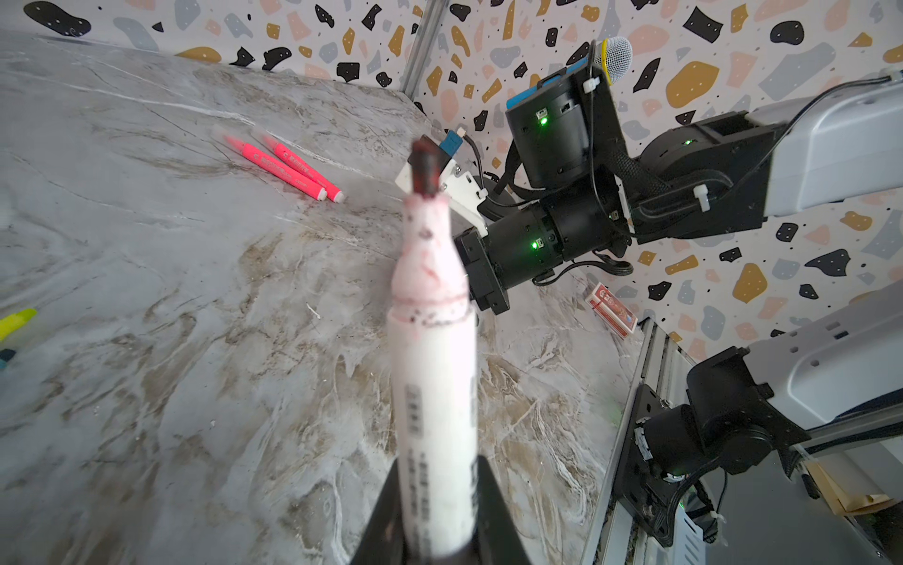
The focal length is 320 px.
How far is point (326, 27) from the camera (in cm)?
55.7
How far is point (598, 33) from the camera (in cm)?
54.4
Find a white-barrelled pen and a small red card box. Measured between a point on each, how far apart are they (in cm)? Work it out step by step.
White-barrelled pen: at (449, 395), depth ≈ 5.3 cm
Small red card box: at (603, 302), depth ≈ 54.5 cm
Offset in the image plane ≈ 26.9 cm
Depth offset = 54.5 - 5.3 = 49.2 cm
Total distance = sqrt(offset in the image plane^2 + depth offset^2) = sqrt(26.9^2 + 49.2^2) = 56.1 cm
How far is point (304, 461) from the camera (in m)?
0.221
